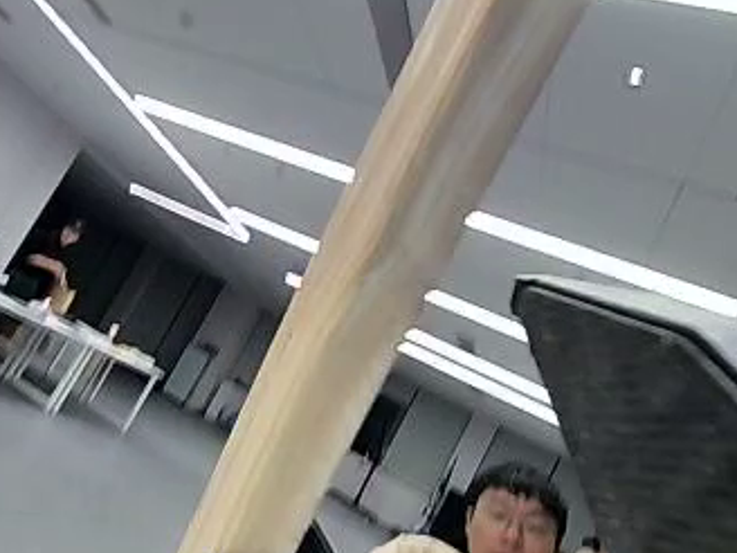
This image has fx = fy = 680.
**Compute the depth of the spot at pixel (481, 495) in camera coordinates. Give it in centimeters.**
123.2 cm

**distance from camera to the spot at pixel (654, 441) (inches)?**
2.8 in

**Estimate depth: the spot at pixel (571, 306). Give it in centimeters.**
8.6 cm

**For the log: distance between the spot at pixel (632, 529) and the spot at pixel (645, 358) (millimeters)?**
18 mm

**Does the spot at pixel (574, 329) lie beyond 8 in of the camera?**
no

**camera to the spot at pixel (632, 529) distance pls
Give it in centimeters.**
7.5 cm

